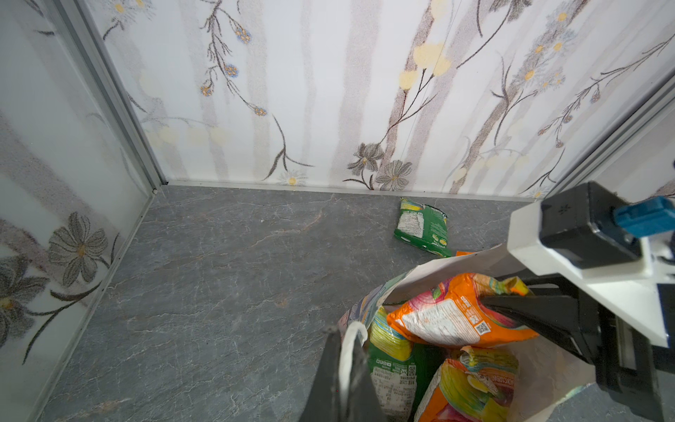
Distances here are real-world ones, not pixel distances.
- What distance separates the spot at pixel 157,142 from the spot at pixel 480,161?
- Best guess: 81.5 centimeters.
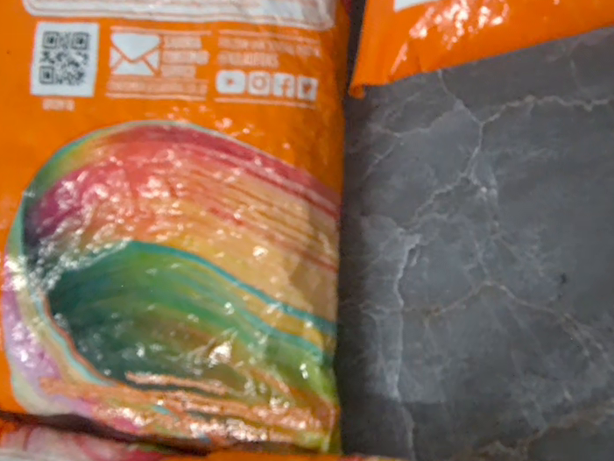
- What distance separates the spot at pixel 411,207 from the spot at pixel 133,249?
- Best guess: 4.8 centimeters.
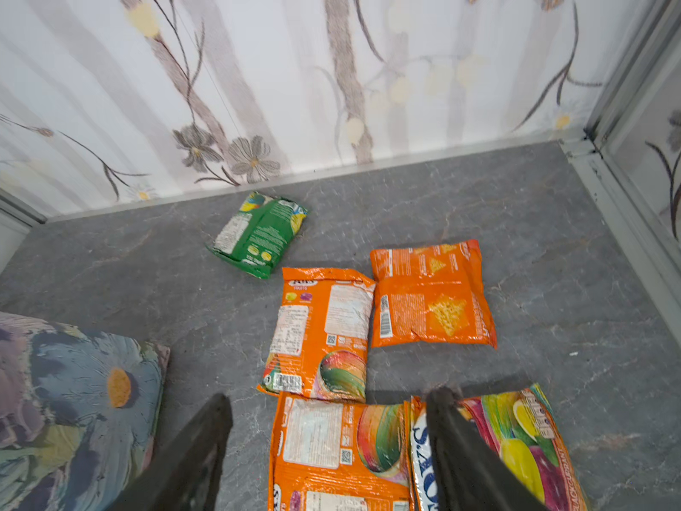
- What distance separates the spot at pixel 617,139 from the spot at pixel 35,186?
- Best guess: 111.9 centimeters.
